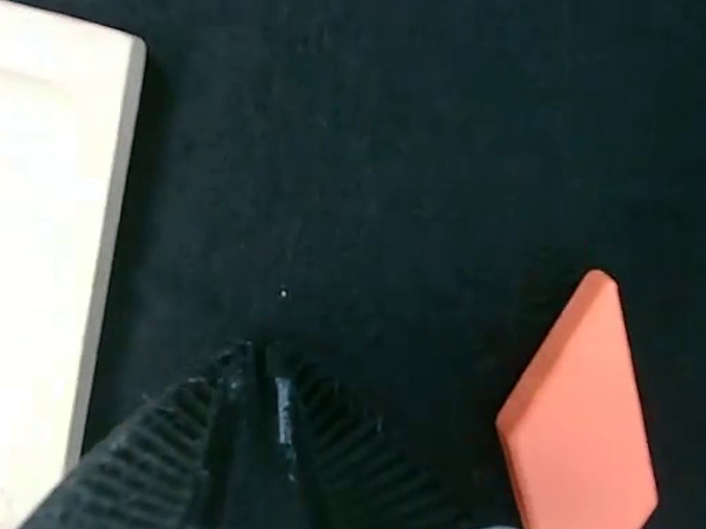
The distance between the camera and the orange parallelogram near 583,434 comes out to 116 millimeters.
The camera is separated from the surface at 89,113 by 106 millimeters.
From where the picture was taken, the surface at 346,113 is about 112 millimeters away.
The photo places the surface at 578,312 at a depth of 114 millimeters.
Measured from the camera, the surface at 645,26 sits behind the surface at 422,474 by 20 millimeters.
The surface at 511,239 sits 118 millimeters from the camera.
